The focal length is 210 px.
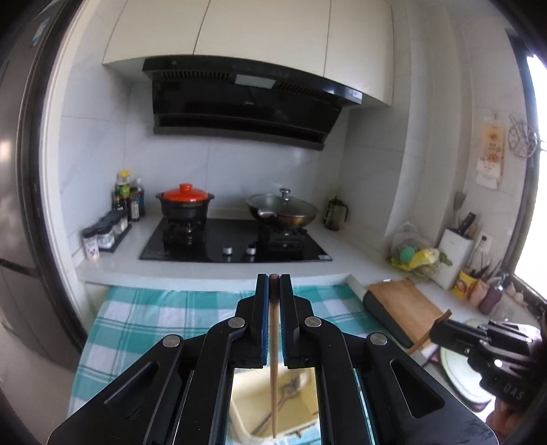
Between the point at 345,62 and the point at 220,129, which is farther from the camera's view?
the point at 220,129

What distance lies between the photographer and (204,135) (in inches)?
35.17

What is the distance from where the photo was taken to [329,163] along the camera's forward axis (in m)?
1.192

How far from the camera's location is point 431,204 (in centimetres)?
76.3

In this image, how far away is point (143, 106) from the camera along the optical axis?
81.5 centimetres

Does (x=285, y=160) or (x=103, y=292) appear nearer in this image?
(x=103, y=292)

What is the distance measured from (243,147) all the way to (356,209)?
68.0 cm

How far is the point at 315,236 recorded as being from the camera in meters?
1.056

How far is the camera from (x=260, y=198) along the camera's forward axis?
943 millimetres

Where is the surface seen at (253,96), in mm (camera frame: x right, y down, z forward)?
(-80, -564, 792)

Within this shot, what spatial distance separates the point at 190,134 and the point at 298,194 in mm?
684

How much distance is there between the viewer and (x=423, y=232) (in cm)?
81.0

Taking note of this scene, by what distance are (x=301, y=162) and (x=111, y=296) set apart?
1102mm

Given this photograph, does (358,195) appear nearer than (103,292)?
No

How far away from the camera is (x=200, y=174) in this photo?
103.8cm

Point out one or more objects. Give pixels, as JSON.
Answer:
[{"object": "cream rectangular plastic holder", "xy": [246, 411]}]

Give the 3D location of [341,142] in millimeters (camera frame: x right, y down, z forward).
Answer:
(424, -512, 1162)

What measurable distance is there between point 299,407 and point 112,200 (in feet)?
3.536
